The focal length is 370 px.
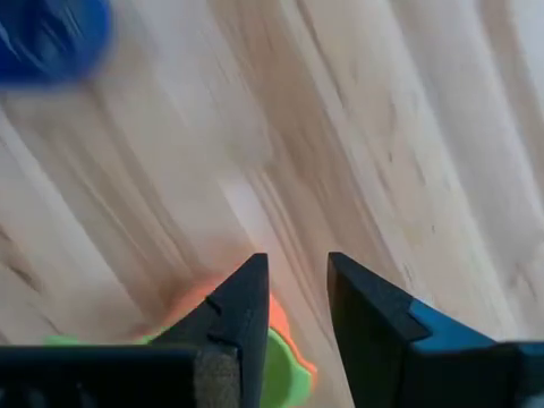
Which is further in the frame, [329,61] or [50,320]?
[50,320]

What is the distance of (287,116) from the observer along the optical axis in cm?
22.0

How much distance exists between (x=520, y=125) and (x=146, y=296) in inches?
10.38

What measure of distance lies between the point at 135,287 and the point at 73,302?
43 millimetres

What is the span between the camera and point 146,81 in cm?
21.1

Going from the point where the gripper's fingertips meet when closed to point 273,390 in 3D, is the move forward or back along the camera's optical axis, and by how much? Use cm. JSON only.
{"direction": "forward", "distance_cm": 9.0}

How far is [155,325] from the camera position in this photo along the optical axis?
0.25 m

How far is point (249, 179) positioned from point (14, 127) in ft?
0.47

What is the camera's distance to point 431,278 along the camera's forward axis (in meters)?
0.25

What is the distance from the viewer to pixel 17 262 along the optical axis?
0.761ft

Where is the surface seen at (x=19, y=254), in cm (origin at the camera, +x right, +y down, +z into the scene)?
(-16.2, 3.2, 23.1)

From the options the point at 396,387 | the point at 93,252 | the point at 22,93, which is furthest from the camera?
the point at 93,252

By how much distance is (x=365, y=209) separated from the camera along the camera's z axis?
23.7 centimetres

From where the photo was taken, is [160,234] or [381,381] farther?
[160,234]

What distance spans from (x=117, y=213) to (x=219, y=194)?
0.214 feet

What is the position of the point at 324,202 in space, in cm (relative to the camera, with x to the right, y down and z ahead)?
(3.3, -0.1, 23.4)

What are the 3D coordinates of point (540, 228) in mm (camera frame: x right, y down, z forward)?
(180, 16, 247)

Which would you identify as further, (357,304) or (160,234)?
(160,234)

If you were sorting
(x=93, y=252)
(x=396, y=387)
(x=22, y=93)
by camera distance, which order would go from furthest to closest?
1. (x=93, y=252)
2. (x=22, y=93)
3. (x=396, y=387)

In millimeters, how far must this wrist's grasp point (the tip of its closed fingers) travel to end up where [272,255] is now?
133

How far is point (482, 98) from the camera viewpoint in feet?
0.73

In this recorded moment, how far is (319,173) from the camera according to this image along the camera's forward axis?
0.754ft

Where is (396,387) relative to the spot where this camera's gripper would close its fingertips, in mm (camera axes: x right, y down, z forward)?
(12, 13, -46)

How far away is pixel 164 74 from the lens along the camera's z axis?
211 mm

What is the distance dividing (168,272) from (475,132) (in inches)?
8.45

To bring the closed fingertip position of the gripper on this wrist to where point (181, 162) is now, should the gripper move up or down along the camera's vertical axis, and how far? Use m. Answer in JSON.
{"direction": "up", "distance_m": 0.044}

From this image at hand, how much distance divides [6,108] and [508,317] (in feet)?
1.17
